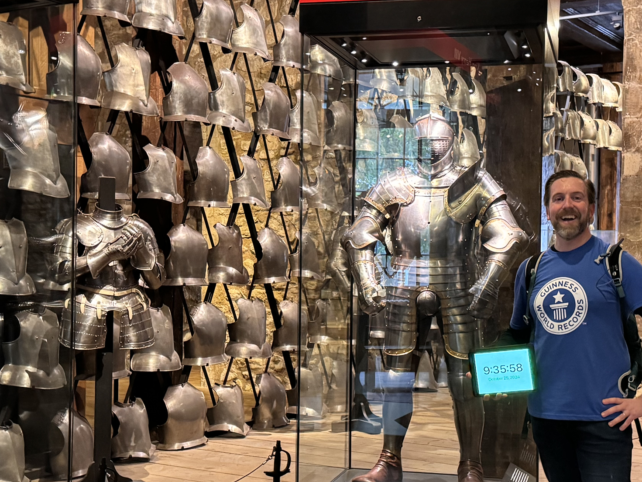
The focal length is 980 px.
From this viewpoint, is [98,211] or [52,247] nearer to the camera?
[52,247]

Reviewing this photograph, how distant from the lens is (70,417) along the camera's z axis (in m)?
3.55

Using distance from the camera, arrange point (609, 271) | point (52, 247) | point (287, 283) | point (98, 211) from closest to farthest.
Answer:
point (609, 271), point (52, 247), point (98, 211), point (287, 283)

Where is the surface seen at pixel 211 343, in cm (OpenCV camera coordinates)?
(-67, 62, 600)

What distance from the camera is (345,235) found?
408 centimetres

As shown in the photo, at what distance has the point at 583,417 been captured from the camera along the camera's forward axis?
2971 mm

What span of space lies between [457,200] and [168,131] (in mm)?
2771

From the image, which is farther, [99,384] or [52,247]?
[99,384]

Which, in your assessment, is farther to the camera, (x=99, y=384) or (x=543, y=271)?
(x=99, y=384)

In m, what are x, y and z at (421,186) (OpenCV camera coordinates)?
(0.41, -0.22, 4.01)

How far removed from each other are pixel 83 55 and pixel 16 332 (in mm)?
1965

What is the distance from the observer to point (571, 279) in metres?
3.04

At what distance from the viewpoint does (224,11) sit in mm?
6108

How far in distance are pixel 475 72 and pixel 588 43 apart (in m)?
9.86

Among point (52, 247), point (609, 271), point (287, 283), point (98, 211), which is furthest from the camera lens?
point (287, 283)

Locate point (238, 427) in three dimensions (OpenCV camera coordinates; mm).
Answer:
(-527, 1187, 6252)

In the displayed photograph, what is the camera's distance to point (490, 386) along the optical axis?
10.9 ft

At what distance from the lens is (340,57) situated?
13.5 ft

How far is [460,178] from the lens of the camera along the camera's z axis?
396cm

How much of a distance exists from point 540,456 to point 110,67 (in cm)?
333

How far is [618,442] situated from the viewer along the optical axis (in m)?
2.96

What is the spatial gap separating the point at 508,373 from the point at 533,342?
0.43ft

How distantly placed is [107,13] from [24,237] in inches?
80.9
